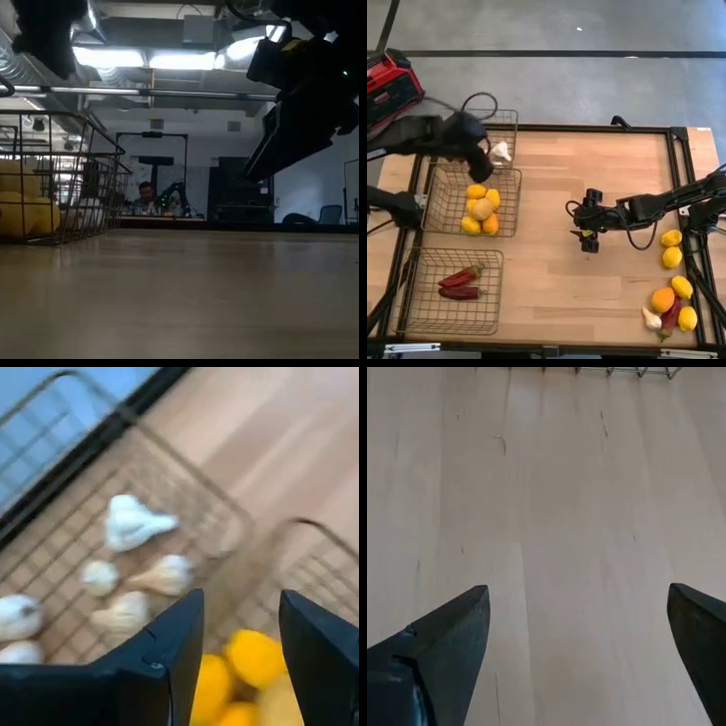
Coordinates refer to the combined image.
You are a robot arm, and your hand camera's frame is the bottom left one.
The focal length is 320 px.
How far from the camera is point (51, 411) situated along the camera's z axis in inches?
16.34

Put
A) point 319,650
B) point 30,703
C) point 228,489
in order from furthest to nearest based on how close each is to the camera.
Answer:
1. point 228,489
2. point 319,650
3. point 30,703

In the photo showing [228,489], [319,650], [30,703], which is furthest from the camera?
[228,489]

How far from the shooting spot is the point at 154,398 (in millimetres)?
410

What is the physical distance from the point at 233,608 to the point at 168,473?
0.176 metres

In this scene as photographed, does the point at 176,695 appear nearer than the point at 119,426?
Yes

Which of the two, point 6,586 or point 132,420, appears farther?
point 132,420

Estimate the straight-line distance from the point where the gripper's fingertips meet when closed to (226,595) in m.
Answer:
0.247

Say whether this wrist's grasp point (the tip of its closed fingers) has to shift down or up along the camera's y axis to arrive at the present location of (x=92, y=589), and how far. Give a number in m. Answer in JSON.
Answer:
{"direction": "down", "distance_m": 0.024}

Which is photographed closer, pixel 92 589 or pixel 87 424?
pixel 92 589

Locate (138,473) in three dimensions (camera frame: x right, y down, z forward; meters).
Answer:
(-0.049, -0.088, 0.393)

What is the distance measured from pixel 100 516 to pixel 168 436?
128mm

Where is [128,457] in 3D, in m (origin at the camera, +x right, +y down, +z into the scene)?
(-0.060, -0.107, 0.398)

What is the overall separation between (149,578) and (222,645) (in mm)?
103

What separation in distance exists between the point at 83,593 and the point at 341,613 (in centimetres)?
28.3

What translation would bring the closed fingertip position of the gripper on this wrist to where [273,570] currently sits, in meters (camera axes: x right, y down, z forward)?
(0.086, 0.006, 0.244)

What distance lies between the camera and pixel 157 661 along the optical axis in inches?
2.42

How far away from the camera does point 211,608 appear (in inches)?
13.77

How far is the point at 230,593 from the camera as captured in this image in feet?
1.152

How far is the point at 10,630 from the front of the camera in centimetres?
32.0

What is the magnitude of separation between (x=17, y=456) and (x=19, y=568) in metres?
0.138

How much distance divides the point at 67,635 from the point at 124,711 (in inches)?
13.38

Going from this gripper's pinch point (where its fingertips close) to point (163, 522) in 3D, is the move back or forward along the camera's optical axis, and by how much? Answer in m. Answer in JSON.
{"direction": "forward", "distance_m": 0.243}

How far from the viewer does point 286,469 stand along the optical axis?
1.238 ft

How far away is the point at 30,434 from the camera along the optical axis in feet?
1.351

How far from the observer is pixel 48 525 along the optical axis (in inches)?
15.26

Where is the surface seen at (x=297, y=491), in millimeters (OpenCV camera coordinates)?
(139, -65, 370)
